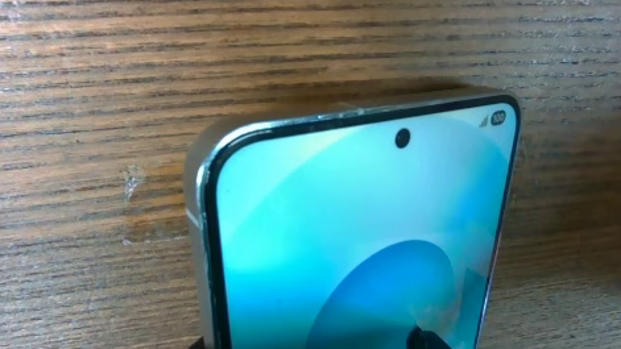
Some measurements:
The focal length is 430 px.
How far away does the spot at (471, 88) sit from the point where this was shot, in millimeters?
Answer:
The camera is 89 mm from the spot at (471, 88).
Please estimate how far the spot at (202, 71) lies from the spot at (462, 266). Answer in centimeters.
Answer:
approx 6.6 cm
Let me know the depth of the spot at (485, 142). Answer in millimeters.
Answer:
The camera is 82 mm from the spot at (485, 142).
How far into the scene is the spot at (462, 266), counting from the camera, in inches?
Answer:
The camera is 3.6 in from the spot at (462, 266).
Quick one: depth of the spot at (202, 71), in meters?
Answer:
The camera is 0.081 m from the spot at (202, 71).
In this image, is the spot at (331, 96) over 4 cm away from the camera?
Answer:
yep
